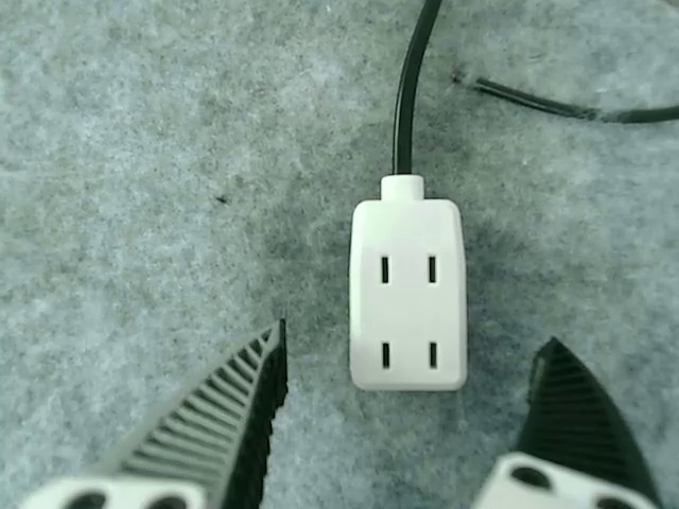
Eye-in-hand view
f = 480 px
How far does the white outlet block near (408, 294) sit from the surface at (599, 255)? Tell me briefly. roughly 65 mm
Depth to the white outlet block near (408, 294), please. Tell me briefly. About 114 mm from the camera.
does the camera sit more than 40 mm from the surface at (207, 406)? yep
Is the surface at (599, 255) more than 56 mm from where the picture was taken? yep
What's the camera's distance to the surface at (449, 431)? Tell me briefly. Roughly 141 mm from the viewpoint.
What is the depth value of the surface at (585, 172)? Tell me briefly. Estimated at 140 mm.
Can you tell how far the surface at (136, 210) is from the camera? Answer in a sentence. The surface at (136, 210) sits about 145 mm away.
